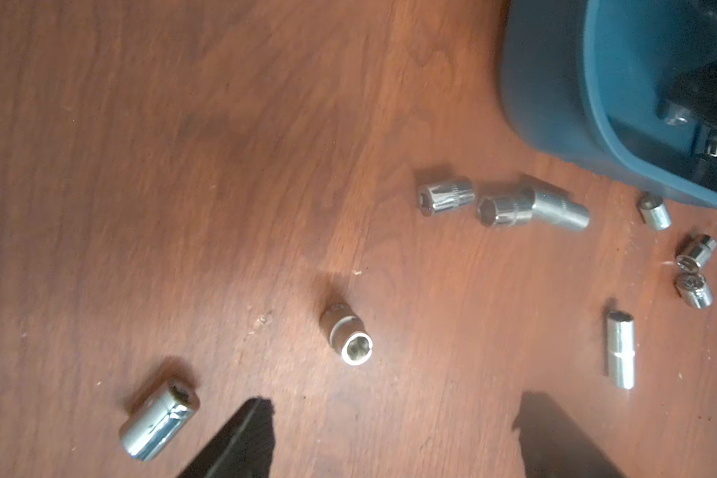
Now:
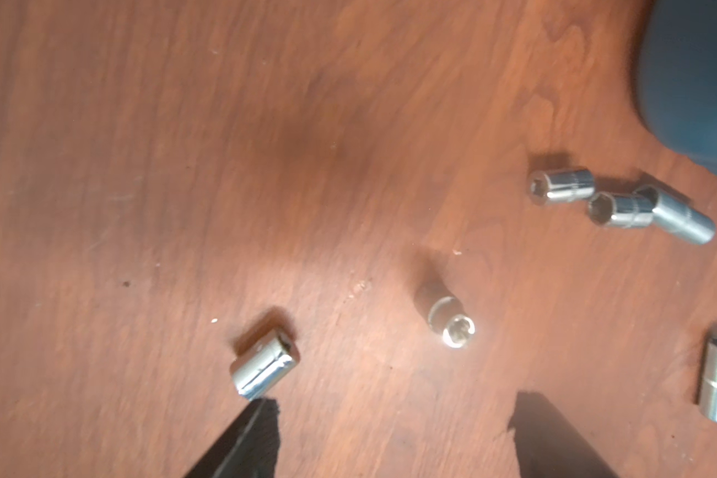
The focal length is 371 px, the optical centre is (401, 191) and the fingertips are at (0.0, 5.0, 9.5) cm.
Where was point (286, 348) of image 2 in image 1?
[182, 399]
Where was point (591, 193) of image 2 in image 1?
[475, 199]
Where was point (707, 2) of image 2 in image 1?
[538, 23]
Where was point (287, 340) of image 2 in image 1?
[184, 390]
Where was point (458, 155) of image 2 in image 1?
[345, 180]
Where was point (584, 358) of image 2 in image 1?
[497, 351]
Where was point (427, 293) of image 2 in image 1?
[330, 316]
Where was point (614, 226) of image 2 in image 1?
[502, 226]
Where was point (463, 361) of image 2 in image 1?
[379, 376]
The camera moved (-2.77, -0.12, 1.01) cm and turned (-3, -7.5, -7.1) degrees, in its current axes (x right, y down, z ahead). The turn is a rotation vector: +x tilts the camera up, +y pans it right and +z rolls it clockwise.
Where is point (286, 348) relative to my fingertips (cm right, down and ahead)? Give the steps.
Match in image 1: (182, 399)
Lens distortion: small
With the camera's turn undone = (182, 399) rotated by (3, 7.5, 7.1) degrees = (227, 339)
Parallax in x = 227 - 286 = -59 px
Pixels from centre = 227 - 401 = -174 px
Depth = (focal length * move right - pixels from centre * move ahead) / parallax = (371 * (-2.77) - (-174) * 1.01) / (-59) = (-1027.67 - (-175.74)) / (-59) = -851.93 / (-59) = 14.4 cm
Right of the camera: about -4.5 cm
Down from the camera: about 5.7 cm
Offset = (right, down, depth) - fingertips = (-4.5, 5.7, 14.4) - (0.0, 5.0, 9.5) = (-4.5, 0.7, 4.9) cm
Would closing now pinch that exact spot? no
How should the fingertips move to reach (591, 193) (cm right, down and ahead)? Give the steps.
Match in image 1: (475, 199)
Lens distortion: small
With the camera's turn undone = (475, 199) rotated by (3, 7.5, 7.1) degrees = (527, 192)
Parallax in x = 527 - 591 = -64 px
Pixels from centre = 527 - 401 = 126 px
Depth = (focal length * move right - pixels from centre * move ahead) / parallax = (371 * (-2.77) - 126 * 1.01) / (-64) = (-1027.67 - 127.26) / (-64) = -1154.93 / (-64) = 18.0 cm
Right of the camera = (x - centre x) * depth / focal length = (591 - 401) * 18.0 / 371 = 9.2 cm
Down from the camera = (y - centre y) * depth / focal length = (193 - 191) * 18.0 / 371 = 0.1 cm
Offset = (right, down, depth) - fingertips = (9.2, 0.1, 18.0) - (0.0, 5.0, 9.5) = (9.2, -4.9, 8.5) cm
Would closing now pinch that exact spot? no
